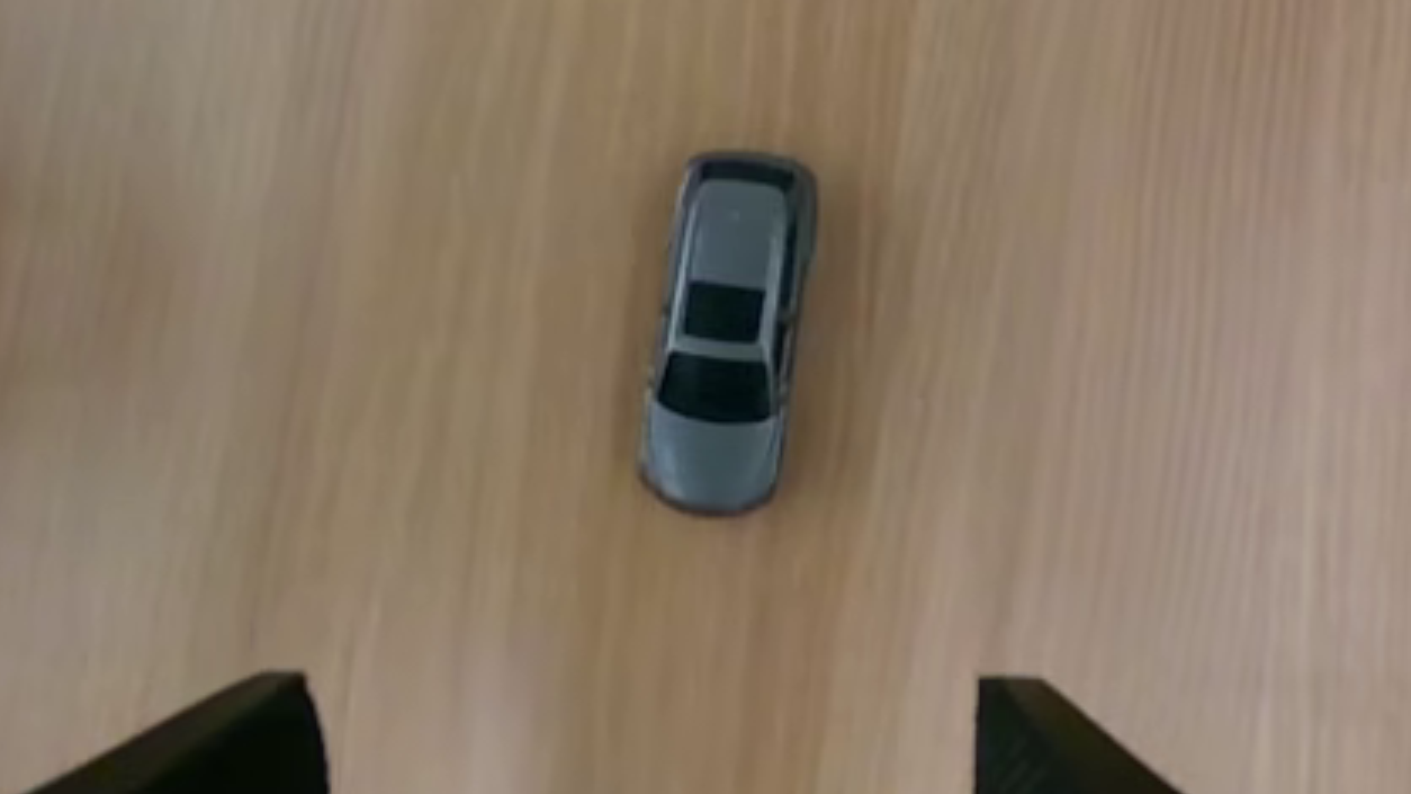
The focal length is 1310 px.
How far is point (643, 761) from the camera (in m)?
0.250
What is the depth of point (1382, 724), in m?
0.257
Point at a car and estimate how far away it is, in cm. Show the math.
Location: (747, 204)
Edge pixels: (699, 513), (757, 153)
Size in pixels = √((757 - 699)² + (513 - 153)²) = 365 px
True size ≈ 6.8 cm
Distance from the camera = focal length · true size / size in pixels = 1310 · 6.8 / 365 = 24.4 cm
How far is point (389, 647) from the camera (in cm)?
25.0
